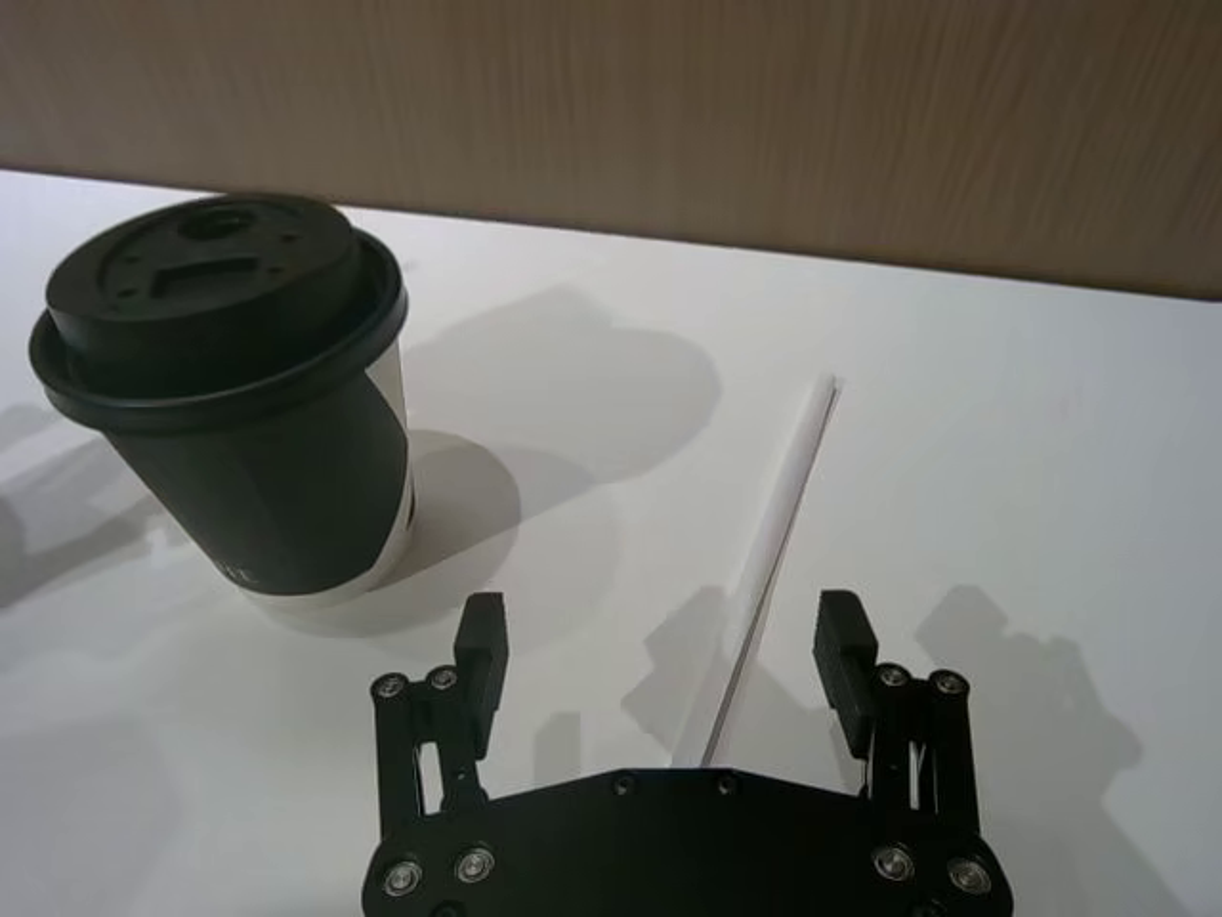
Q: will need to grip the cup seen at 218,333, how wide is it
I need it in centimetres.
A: Approximately 11.6 cm.
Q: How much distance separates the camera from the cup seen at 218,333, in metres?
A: Approximately 0.165 m.
